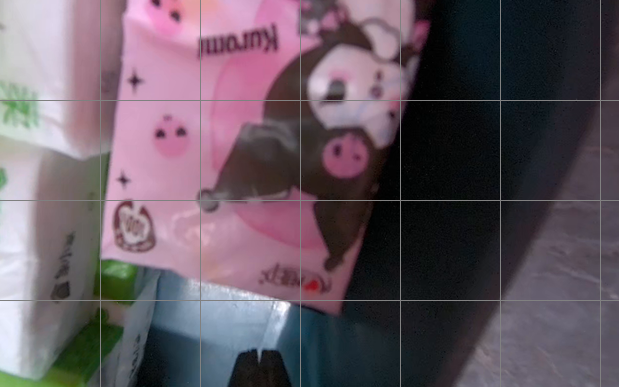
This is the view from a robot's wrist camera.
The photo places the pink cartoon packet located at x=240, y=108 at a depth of 2 inches.
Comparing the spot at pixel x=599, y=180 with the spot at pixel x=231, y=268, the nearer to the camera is the spot at pixel x=231, y=268.
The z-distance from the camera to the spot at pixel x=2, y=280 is 2 inches.
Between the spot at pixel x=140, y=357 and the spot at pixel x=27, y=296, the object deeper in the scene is the spot at pixel x=140, y=357.
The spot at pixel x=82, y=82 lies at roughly 2 inches from the camera.
